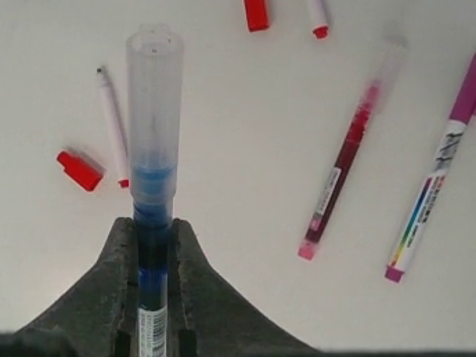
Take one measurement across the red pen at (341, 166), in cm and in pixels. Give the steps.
True size ≈ 14.2 cm
Endpoints: (301, 256), (398, 44)
Apparent size = √((398 - 301)² + (256 - 44)²) = 233 px
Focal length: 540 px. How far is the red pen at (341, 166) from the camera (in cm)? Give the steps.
Distance from the camera = focal length · true size / apparent size = 540 · 14.2 / 233 = 32.9 cm
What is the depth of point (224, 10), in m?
0.360
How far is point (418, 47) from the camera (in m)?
0.323
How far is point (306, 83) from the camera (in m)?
0.341
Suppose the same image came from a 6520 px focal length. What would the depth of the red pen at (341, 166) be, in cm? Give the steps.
Distance from the camera = focal length · true size / apparent size = 6520 · 14.2 / 233 = 397.4 cm
